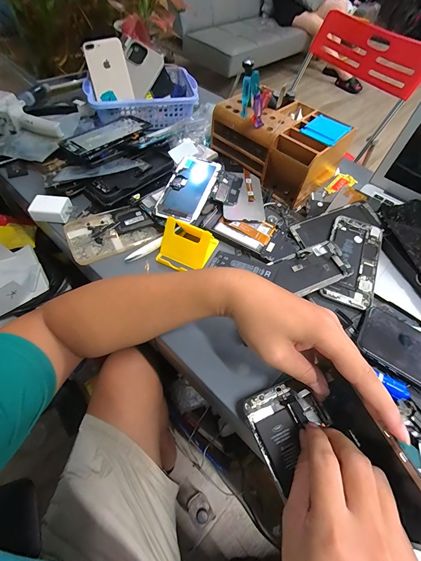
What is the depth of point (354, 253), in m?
0.403
